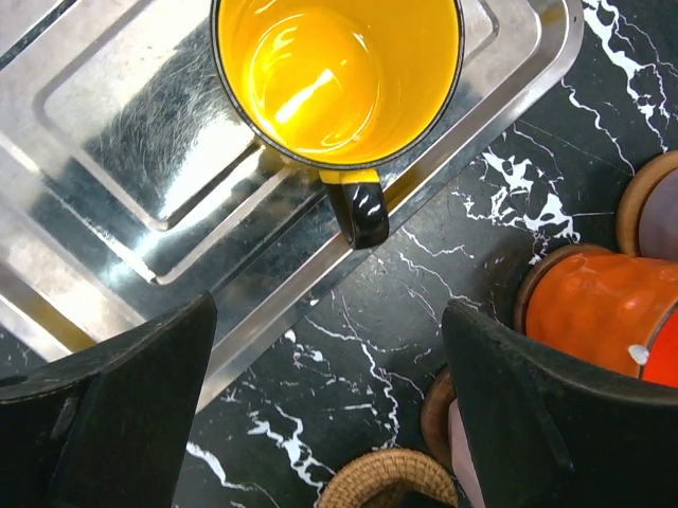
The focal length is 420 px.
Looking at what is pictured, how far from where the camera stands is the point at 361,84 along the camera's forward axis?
21.9 cm

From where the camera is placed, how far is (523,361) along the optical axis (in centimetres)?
8.8

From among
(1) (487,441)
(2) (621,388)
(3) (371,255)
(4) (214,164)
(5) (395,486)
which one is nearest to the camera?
(2) (621,388)

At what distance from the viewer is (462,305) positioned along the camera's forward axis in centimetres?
13.7

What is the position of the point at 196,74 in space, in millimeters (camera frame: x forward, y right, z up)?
(213, -70, 94)

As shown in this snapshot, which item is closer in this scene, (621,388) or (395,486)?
(621,388)

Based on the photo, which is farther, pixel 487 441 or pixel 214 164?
pixel 214 164

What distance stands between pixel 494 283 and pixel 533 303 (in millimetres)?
26

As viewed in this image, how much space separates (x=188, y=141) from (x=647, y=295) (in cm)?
23.7

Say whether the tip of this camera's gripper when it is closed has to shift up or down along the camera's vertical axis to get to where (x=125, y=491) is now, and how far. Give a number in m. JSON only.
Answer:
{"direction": "down", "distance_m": 0.031}

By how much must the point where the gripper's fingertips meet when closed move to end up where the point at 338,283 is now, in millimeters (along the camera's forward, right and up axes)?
(97, 6, 3)

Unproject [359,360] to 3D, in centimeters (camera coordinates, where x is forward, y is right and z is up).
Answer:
(25.8, 1.8, -6.4)

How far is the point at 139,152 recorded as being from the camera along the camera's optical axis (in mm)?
215

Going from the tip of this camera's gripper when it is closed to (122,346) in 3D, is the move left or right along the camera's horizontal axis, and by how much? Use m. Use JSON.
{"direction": "left", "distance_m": 0.047}

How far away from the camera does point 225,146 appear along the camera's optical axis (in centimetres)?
22.2

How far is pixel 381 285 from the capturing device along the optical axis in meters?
0.25

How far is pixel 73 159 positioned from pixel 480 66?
0.23 metres

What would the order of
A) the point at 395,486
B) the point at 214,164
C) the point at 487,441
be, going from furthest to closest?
the point at 395,486 → the point at 214,164 → the point at 487,441

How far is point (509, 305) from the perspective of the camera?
27.0 centimetres

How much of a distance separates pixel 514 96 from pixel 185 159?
0.19m

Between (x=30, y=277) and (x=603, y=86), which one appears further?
(x=603, y=86)

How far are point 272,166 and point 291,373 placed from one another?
0.12 m

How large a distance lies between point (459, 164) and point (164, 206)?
0.542 feet

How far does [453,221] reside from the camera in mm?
253

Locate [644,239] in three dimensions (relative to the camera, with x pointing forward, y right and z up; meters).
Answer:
(0.261, 0.199, 0.011)

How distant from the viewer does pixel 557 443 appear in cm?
7.3

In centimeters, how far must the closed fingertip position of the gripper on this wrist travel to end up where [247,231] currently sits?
10.0
